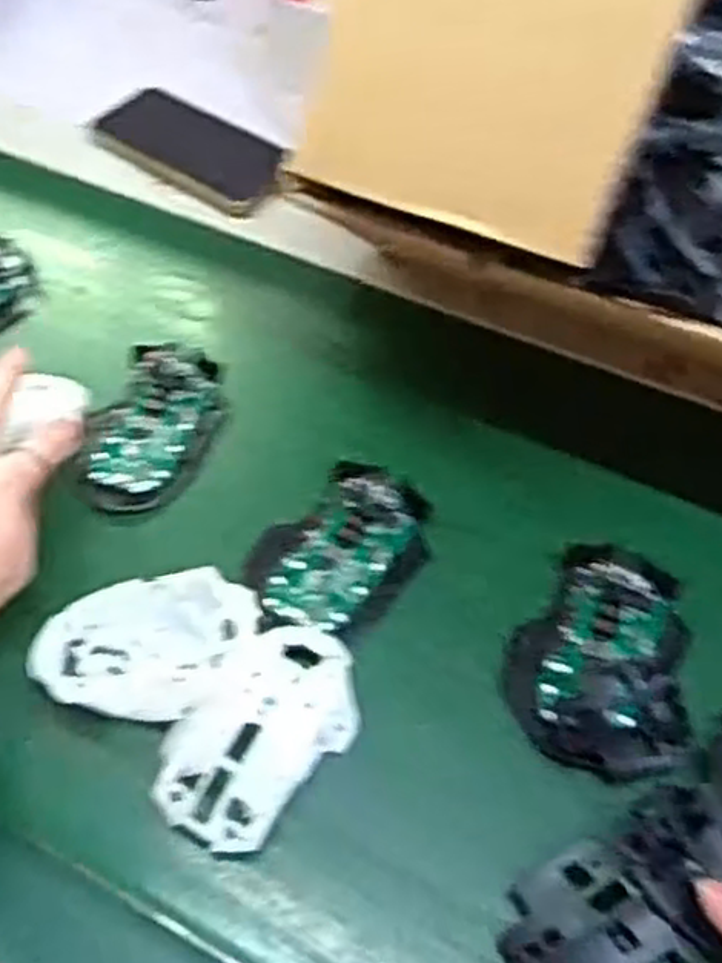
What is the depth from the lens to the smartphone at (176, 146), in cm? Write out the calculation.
Opposite edges: (107, 111), (277, 192)
True span across the line of sight ≈ 13.7 cm
Apparent span = √((277 - 107)² + (192 - 111)²) = 188 px
Focal length ≈ 1060 px
Depth = focal length × true span / apparent span = 1060 × 13.7 / 188 = 77.2 cm
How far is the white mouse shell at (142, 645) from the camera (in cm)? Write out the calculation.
Opposite edges: (36, 634), (255, 633)
True span across the line of sight ≈ 10.7 cm
Apparent span = √((255 - 36)² + (634 - 633)²) = 219 px
Depth = focal length × true span / apparent span = 1060 × 10.7 / 219 = 51.8 cm
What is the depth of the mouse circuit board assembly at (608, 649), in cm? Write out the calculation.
Opposite edges: (608, 544), (608, 783)
True span across the line of sight ≈ 11.7 cm
Apparent span = 783 - 544 = 239 px
Depth = focal length × true span / apparent span = 1060 × 11.7 / 239 = 51.9 cm
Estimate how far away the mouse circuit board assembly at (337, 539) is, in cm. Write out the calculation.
Opposite edges: (266, 626), (411, 485)
True span across the line of sight ≈ 10.6 cm
Apparent span = √((411 - 266)² + (626 - 485)²) = 202 px
Depth = focal length × true span / apparent span = 1060 × 10.6 / 202 = 55.6 cm
